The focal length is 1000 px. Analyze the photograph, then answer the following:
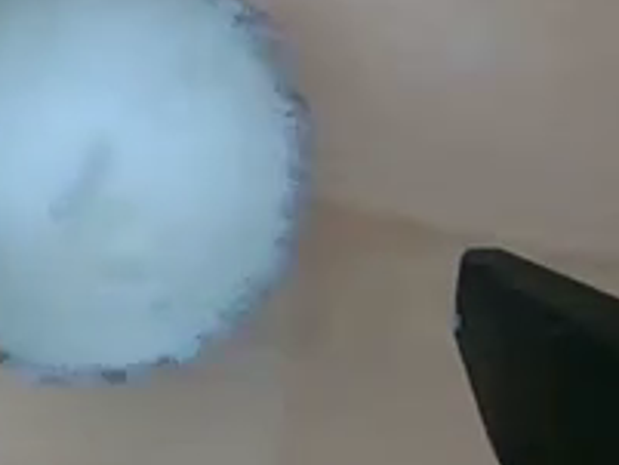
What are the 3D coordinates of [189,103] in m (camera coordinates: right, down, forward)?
(-0.016, -0.017, 0.128)

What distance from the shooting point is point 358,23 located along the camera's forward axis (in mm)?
158

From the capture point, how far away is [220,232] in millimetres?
130

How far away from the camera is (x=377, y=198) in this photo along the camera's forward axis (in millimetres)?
163

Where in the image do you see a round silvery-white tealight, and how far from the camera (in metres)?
(87, 152), 0.129 metres

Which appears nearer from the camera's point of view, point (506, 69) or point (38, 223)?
point (38, 223)

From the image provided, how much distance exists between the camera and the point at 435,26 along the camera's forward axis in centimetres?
15.8

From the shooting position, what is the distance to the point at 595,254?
0.543 feet

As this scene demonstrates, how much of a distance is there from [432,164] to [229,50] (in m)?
0.05

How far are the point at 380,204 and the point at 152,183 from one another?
4.6 centimetres

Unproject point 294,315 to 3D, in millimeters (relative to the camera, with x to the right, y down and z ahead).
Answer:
(-3, 13, 167)

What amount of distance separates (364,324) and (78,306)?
0.176 ft

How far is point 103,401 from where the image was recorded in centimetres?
16.9

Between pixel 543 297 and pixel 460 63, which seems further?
pixel 460 63

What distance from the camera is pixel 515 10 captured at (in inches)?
6.22

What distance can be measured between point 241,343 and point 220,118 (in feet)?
0.17

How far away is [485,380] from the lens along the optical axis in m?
0.11

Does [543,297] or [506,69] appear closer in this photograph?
[543,297]
